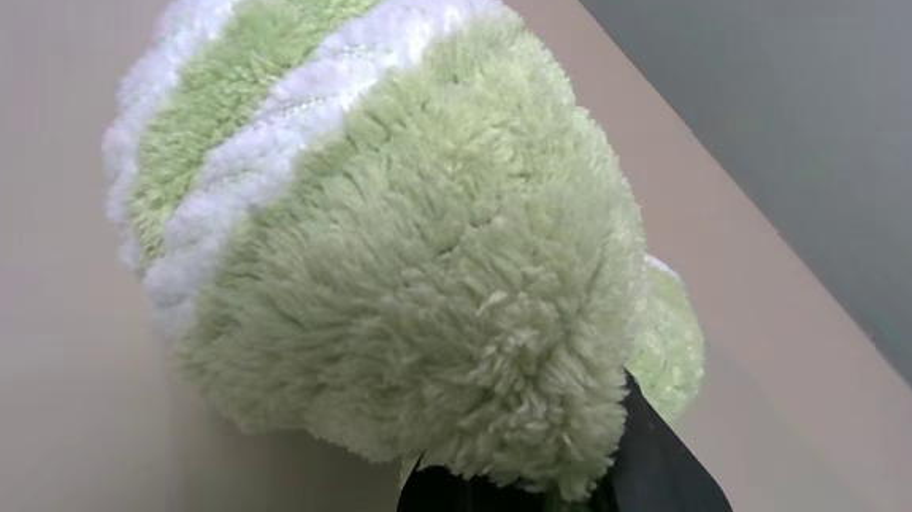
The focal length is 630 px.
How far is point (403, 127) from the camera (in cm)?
6.3
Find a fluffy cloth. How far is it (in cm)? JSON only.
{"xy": [389, 246], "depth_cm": 5.9}
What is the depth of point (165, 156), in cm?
8.0
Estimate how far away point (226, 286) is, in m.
0.064
